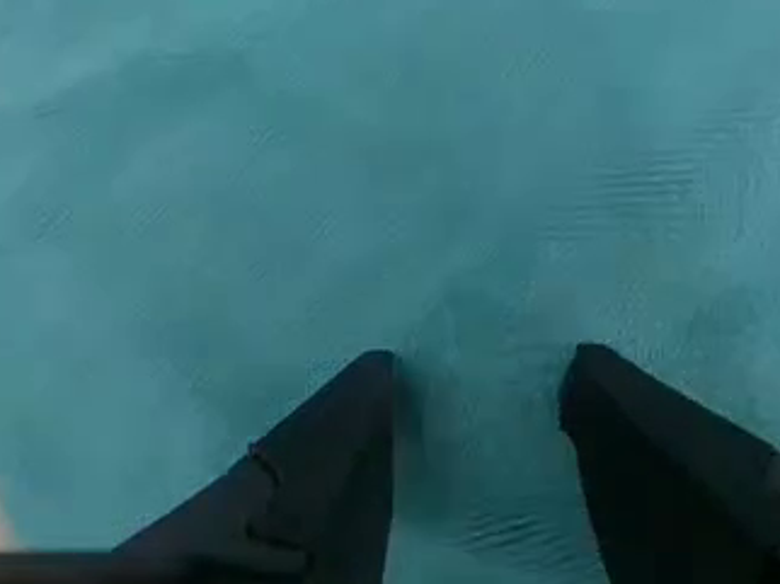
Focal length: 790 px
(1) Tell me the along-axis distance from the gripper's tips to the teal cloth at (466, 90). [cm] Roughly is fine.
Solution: 2 cm
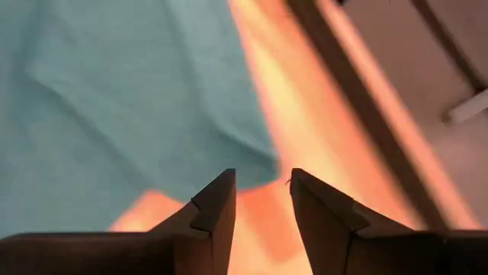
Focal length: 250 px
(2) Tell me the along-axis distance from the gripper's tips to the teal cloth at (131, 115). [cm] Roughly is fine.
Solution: 12 cm
